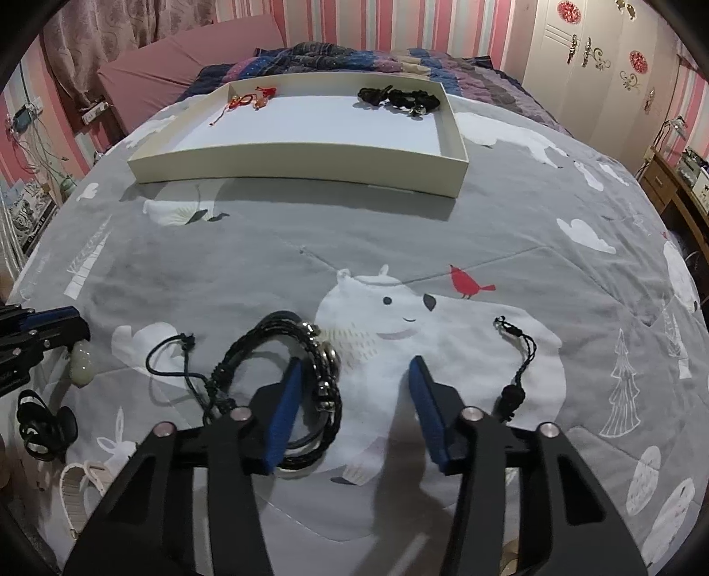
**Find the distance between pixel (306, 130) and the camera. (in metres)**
Approximately 0.252 m

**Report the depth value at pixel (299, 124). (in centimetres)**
Approximately 26.0 cm

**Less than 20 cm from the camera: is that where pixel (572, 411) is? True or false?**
True

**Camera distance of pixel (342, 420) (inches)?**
Approximately 4.5 in

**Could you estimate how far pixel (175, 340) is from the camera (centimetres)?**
Approximately 13.1 cm

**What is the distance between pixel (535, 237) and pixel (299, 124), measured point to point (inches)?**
Approximately 10.3 in

